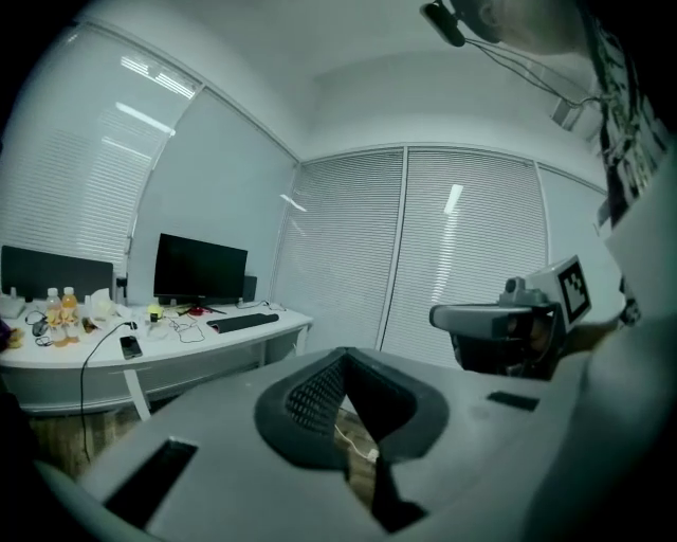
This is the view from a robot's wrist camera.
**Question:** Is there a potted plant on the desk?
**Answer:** No, there isn't one

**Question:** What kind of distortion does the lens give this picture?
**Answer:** Curved fisheye distortion with dark corners

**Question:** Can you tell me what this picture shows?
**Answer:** A fisheye view past a gripper's black jaws shows an office with a white desk holding screens, drink bottles and cables, in front of glass partitions with blinds, and part of a person at the right.

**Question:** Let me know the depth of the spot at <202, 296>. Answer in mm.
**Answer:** 884 mm.

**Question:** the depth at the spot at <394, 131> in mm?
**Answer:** 1254 mm.

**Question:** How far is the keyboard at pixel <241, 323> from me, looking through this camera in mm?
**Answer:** 927 mm.

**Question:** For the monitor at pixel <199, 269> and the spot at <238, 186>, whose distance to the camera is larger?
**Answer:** The spot at <238, 186>.

